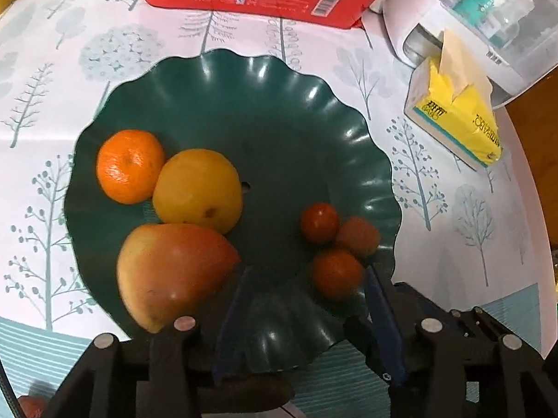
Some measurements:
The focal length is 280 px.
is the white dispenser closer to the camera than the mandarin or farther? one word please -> Farther.
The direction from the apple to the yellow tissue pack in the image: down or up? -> Up.
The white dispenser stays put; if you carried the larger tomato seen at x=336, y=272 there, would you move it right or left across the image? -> Right.
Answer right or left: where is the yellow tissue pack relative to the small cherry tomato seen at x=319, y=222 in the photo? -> Right.
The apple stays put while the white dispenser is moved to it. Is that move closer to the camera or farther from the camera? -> Closer.
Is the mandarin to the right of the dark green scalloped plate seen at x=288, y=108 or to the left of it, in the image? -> Left.
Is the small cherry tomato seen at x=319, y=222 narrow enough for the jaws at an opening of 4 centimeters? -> Yes.
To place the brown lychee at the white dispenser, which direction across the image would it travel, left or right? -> Right.
